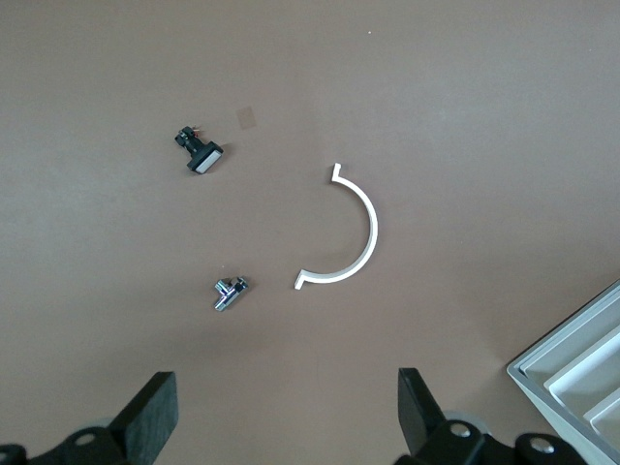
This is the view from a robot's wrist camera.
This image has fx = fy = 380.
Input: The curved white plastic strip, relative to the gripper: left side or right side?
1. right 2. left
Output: 1
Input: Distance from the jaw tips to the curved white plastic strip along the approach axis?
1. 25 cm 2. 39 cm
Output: 2
